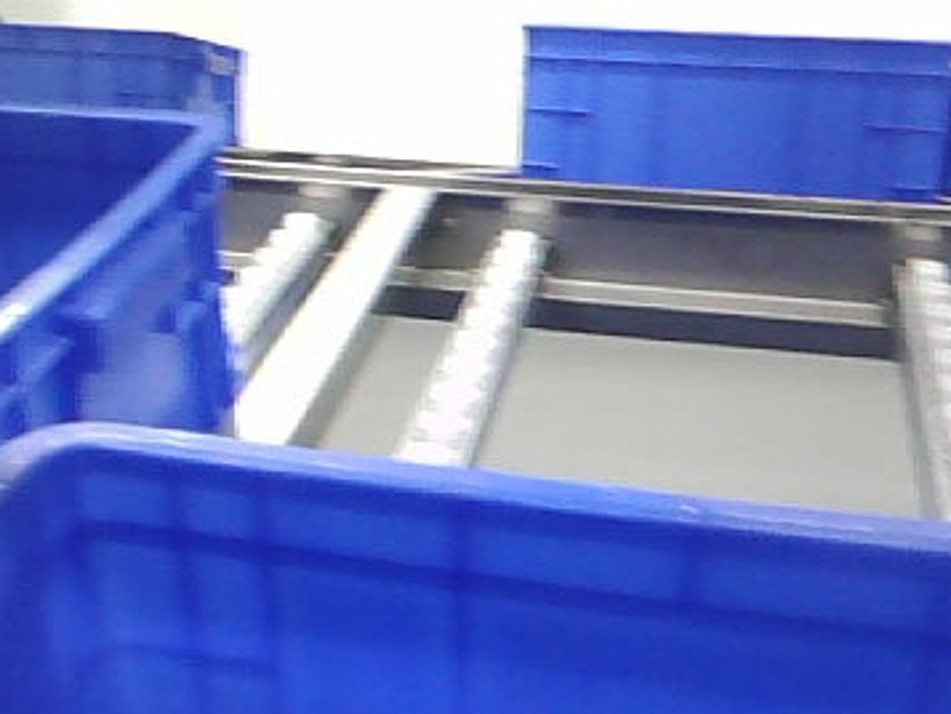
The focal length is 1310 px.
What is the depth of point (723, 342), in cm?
102.3
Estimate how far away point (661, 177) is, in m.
1.38
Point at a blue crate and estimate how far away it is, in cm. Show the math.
Position in the image: (648, 107)
Endpoints: (527, 104), (947, 123)
Span in the image = sqrt((947 - 527)^2 + (123 - 104)^2) = 420 px
Physical span ≈ 41.9 cm
Distance = focal length * physical span / span in the image = 1310 * 41.9 / 420 = 130.7 cm
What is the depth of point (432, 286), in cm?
103.6
